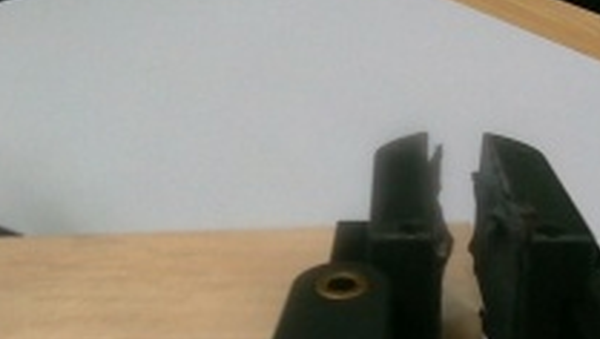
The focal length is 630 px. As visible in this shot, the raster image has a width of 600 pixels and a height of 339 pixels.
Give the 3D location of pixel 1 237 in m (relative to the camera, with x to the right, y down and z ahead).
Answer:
(-0.064, 0.015, 0.147)

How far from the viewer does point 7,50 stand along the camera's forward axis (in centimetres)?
44.3

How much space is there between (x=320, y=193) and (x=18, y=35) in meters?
0.269

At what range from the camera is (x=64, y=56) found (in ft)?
1.417

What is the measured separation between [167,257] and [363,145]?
221mm

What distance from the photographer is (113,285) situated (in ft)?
0.401

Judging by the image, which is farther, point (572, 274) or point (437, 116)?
point (437, 116)

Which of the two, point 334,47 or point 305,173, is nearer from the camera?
point 305,173

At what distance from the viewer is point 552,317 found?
71mm

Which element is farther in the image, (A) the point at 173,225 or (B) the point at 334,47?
(B) the point at 334,47

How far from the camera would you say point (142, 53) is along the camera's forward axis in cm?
43.0

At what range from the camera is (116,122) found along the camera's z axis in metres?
0.372

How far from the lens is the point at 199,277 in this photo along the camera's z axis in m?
0.123

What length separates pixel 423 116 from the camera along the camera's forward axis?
35.2cm

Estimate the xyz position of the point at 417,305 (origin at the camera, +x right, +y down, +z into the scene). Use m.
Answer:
(0.014, 0.017, 0.075)

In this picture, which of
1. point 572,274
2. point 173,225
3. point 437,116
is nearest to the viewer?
point 572,274

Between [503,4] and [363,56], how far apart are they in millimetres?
164

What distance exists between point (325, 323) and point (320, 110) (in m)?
0.306

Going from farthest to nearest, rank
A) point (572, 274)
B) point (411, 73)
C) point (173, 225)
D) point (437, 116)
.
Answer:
point (411, 73), point (437, 116), point (173, 225), point (572, 274)

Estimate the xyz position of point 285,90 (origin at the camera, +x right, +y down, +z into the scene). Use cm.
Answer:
(-0.7, -4.8, 38.3)

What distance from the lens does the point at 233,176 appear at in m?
0.328

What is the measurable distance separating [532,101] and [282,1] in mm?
209

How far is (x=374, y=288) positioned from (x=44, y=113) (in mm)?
354
